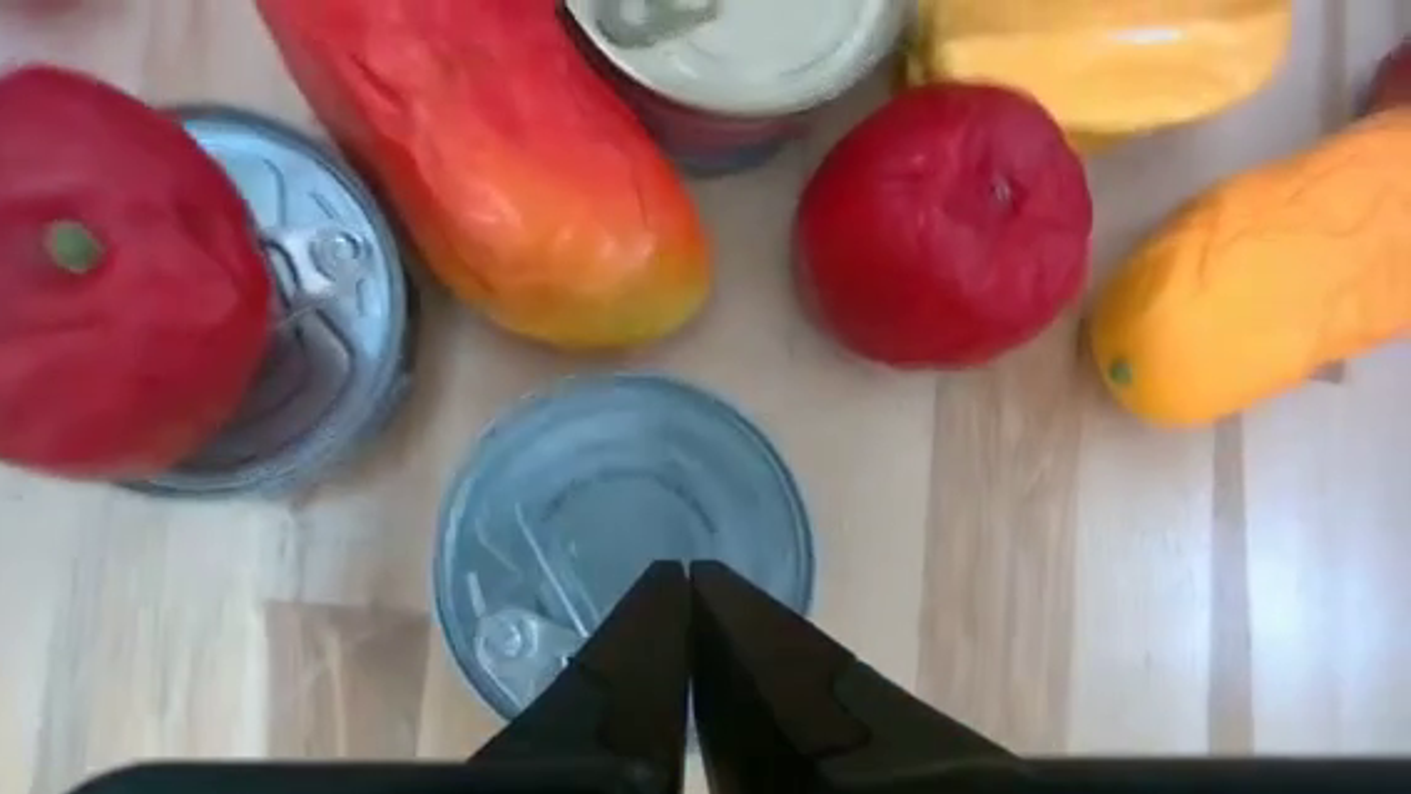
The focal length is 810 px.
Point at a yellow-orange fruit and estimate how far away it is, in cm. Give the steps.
Location: (1248, 262)
Opposite edges: (1228, 183), (1313, 369)
Size in pixels = sqrt((1313 - 1228)^2 + (369 - 183)^2) = 205 px
Physical size ≈ 5.1 cm
Depth = focal length * physical size / size in pixels = 810 * 5.1 / 205 = 20.2 cm
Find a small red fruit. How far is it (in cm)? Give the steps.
Location: (944, 222)
Opposite edges: (797, 225), (1091, 225)
Size in pixels = 1091 - 797 = 294 px
Physical size ≈ 6.5 cm
Depth = focal length * physical size / size in pixels = 810 * 6.5 / 294 = 17.9 cm
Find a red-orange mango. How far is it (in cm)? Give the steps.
Location: (491, 150)
Opposite edges: (398, 214), (593, 73)
Size in pixels = sqrt((593 - 398)^2 + (214 - 73)^2) = 241 px
Physical size ≈ 5.1 cm
Depth = focal length * physical size / size in pixels = 810 * 5.1 / 241 = 17.1 cm
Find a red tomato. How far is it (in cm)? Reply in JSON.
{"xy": [55, 270], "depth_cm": 12.0}
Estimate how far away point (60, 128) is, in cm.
12.2
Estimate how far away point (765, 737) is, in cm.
7.0
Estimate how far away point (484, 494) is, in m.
0.171
